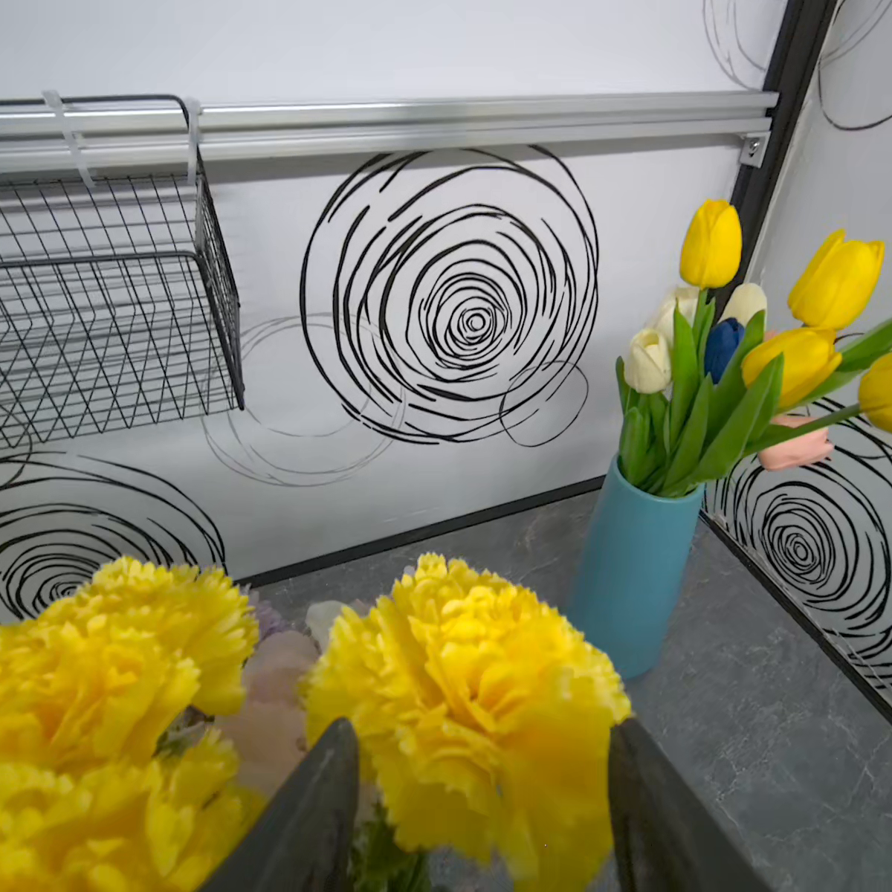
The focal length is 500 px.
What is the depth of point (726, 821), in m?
0.404
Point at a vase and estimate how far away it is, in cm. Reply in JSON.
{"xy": [641, 528], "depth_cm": 38.0}
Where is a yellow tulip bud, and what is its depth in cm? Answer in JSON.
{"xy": [829, 295], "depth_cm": 25.2}
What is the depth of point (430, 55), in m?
0.383
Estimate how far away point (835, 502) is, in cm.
54.1
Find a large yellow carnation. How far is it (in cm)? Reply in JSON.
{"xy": [125, 825], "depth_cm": 8.9}
